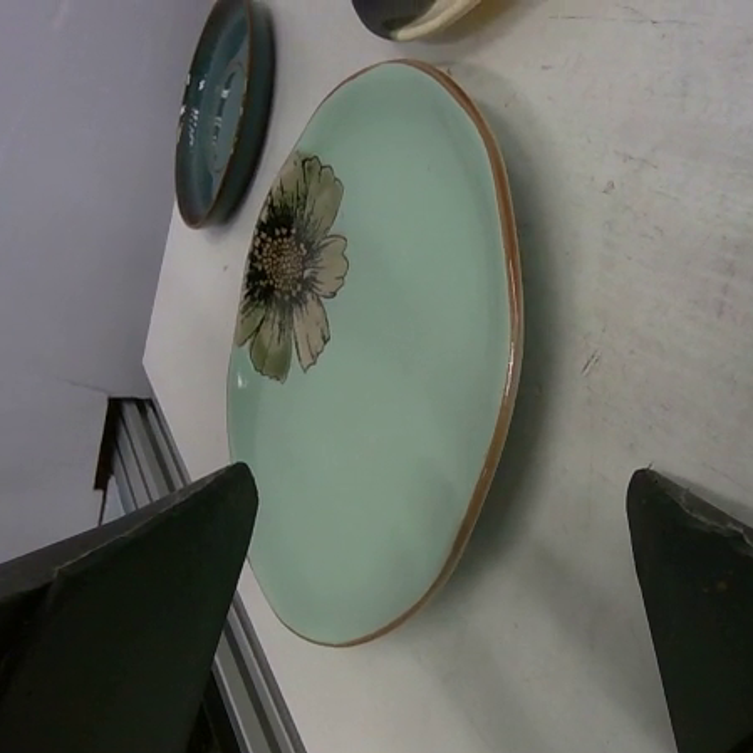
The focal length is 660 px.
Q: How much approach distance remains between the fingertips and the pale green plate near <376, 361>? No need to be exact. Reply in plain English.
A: That'd be 9 cm.
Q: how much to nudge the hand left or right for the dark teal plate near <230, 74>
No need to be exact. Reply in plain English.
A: Just about 14 cm to the left.
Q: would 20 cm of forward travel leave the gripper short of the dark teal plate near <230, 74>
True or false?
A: True.
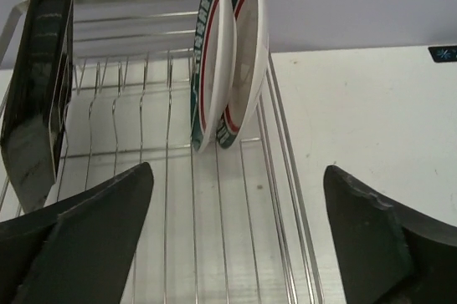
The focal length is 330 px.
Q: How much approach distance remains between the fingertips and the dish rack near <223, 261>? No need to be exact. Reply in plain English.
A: That'd be 4 cm.
